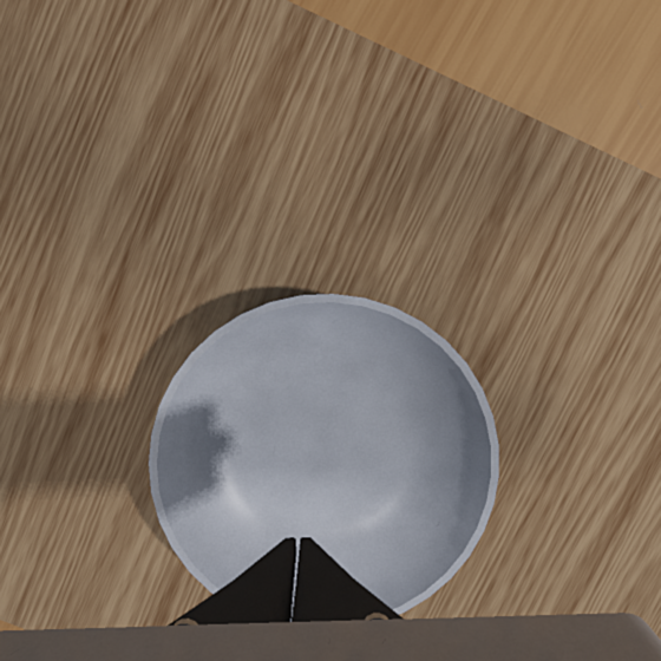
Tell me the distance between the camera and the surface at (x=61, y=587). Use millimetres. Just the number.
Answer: 239
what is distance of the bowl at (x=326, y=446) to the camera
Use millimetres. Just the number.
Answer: 230
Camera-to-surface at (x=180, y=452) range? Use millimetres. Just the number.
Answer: 214
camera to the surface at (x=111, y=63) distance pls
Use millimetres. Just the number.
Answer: 213
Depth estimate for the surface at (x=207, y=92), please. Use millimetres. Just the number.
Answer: 215
